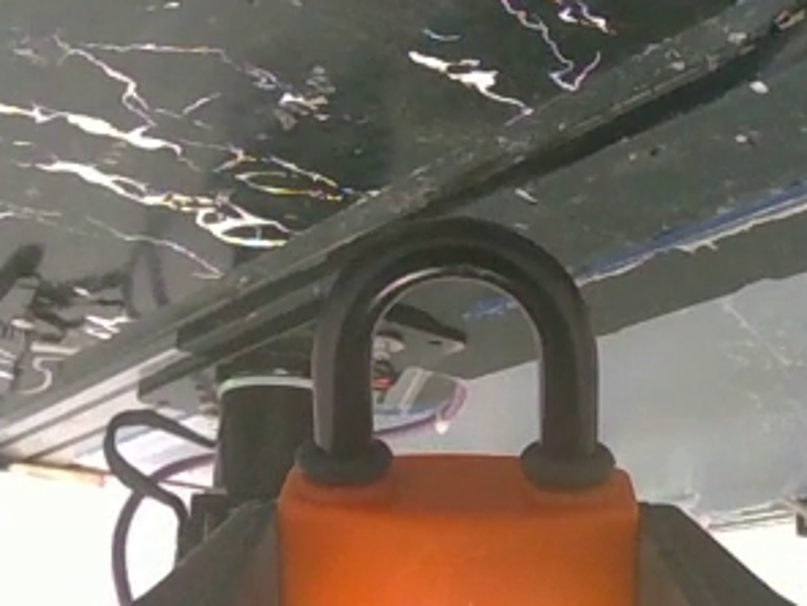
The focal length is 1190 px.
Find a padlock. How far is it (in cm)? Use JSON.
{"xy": [459, 555], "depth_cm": 13.2}
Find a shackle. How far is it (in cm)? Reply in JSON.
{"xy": [451, 247], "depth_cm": 13.3}
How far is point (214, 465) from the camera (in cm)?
60.8
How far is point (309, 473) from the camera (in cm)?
14.1
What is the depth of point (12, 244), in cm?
43.9
